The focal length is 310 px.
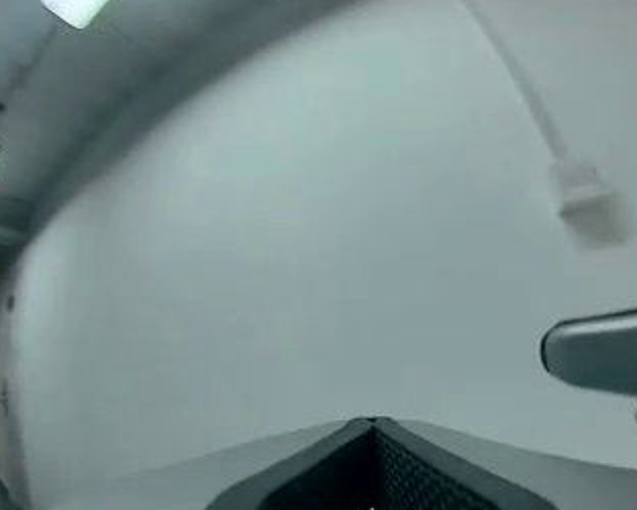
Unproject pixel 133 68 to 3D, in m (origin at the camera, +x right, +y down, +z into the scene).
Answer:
(-0.943, -0.920, 1.332)

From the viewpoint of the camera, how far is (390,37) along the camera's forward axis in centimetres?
73.5

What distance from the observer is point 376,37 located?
0.759m

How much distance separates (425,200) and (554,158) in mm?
268

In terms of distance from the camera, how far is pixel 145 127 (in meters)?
1.297

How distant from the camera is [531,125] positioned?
50.2 cm

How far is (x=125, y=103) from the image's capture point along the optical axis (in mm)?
1511

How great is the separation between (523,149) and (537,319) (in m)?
0.328

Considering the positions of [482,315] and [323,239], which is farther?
[323,239]

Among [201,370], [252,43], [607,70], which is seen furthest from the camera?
[252,43]

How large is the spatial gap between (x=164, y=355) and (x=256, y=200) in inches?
20.87

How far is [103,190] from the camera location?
1.378 meters

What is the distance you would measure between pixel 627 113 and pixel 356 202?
0.612 metres

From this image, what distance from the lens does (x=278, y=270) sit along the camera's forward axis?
0.716 m

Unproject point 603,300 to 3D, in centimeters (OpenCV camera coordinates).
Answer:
(46.3, 7.4, 37.4)

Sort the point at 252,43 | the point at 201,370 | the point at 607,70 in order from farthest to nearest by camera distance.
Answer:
1. the point at 252,43
2. the point at 201,370
3. the point at 607,70

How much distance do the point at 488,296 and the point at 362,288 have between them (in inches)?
9.47

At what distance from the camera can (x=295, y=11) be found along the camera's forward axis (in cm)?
99.2

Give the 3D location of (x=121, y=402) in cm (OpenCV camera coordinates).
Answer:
(-69.7, 50.1, 94.3)

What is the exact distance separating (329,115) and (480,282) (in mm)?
555

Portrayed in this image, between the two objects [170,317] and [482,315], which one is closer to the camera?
[482,315]

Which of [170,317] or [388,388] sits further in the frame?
[170,317]

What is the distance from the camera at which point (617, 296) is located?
1.190 feet
